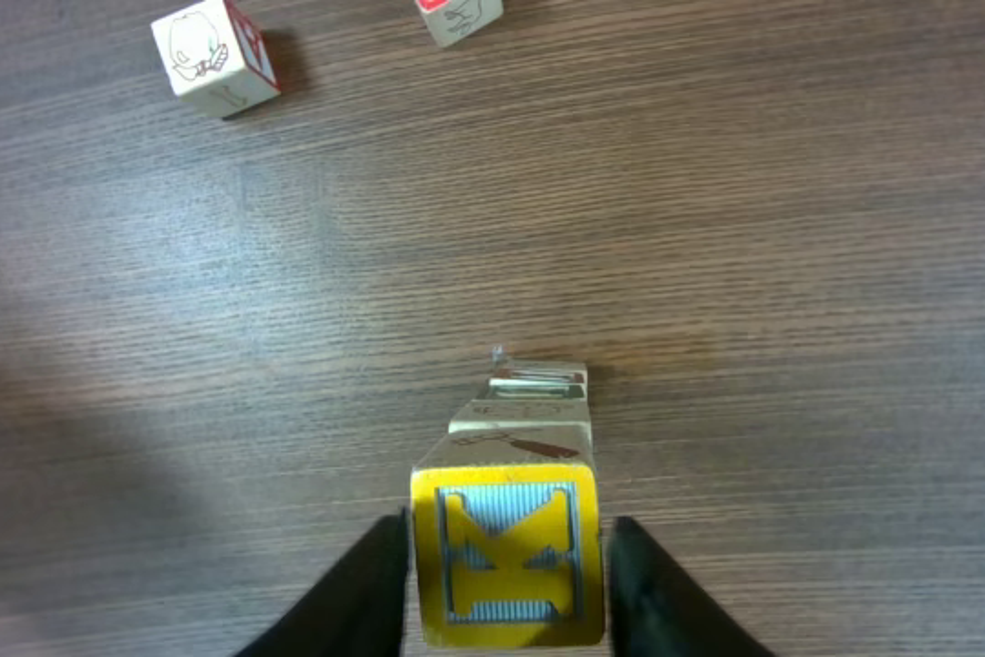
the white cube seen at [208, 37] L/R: left
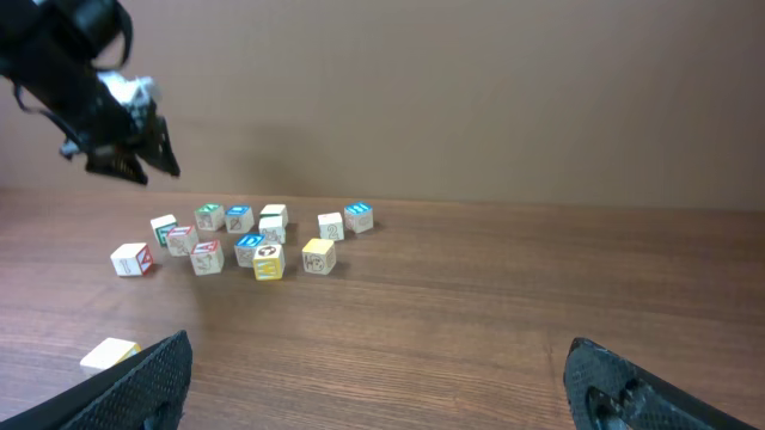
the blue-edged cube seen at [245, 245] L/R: left
